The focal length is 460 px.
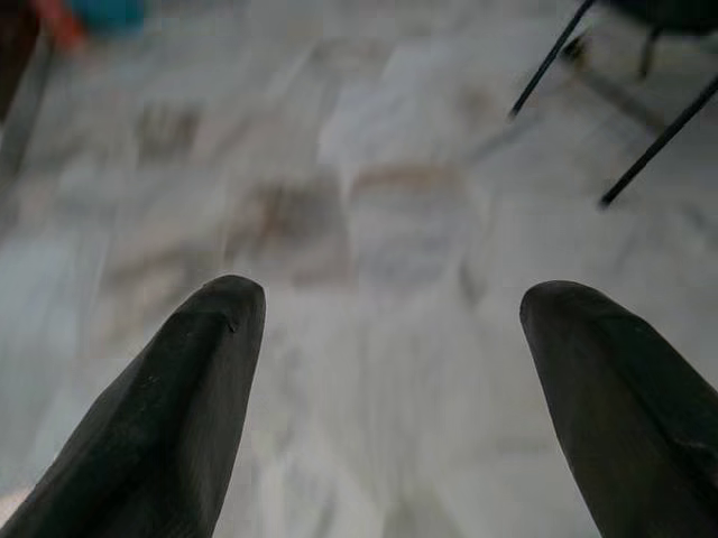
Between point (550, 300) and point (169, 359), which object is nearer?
point (169, 359)

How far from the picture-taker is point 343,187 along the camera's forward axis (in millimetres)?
1187

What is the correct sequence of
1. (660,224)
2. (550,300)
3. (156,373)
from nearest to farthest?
(156,373) → (550,300) → (660,224)

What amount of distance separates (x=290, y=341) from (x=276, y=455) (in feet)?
0.732

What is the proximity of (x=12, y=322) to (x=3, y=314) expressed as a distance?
44 millimetres

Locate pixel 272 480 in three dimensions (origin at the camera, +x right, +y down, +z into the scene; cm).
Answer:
(-15.6, 36.1, 77.6)

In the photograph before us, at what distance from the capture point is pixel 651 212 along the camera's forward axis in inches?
39.41

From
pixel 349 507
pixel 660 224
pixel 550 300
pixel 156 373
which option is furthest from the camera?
pixel 660 224

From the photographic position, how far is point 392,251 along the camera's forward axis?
1.033 m

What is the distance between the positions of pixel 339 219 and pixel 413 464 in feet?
1.936

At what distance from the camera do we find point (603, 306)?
0.080 meters

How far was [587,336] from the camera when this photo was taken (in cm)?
7.6

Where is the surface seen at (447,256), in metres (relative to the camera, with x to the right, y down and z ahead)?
(0.184, -0.029, 1.007)

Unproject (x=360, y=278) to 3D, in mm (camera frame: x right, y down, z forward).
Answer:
(-6, 20, 999)

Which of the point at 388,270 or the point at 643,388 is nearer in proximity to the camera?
the point at 643,388

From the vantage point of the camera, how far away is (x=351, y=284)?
99.3 cm

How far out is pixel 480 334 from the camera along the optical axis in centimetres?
89.0

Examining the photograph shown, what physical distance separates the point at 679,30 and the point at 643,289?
1.536 ft

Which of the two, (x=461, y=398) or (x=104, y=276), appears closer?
(x=461, y=398)

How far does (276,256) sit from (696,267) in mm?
882

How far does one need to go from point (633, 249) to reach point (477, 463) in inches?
21.87

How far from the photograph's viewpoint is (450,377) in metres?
0.851

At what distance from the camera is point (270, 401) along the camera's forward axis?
86.1 cm
